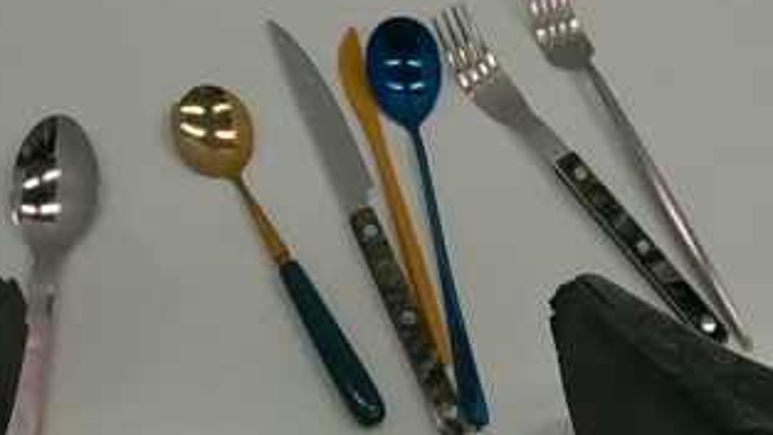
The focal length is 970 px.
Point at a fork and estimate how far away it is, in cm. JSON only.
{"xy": [470, 55], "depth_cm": 51.3}
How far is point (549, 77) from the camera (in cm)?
51.4
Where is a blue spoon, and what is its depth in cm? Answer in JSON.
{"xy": [403, 53], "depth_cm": 48.9}
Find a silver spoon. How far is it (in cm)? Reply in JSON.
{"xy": [58, 164], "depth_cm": 44.6}
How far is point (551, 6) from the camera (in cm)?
53.2
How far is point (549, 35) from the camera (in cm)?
52.3
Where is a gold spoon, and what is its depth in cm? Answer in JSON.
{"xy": [211, 122], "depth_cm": 46.7}
